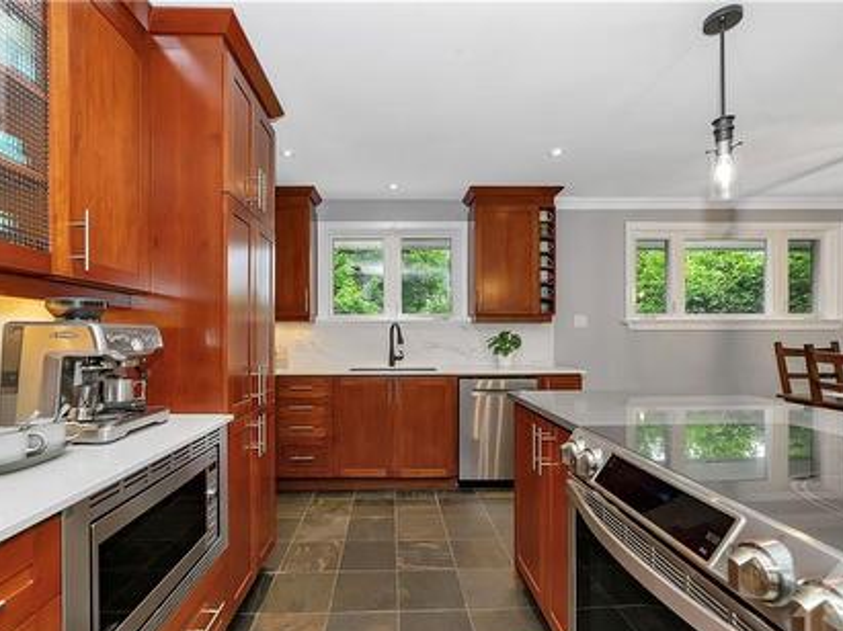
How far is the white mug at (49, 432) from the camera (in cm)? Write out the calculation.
Endpoints: (28, 430), (69, 430)
Actual size ~ 10.8 cm
Apparent size = 69 - 28 = 41 px
Focal length ~ 460 px
Distance from the camera = focal length * actual size / apparent size = 460 * 10.8 / 41 = 121.2 cm
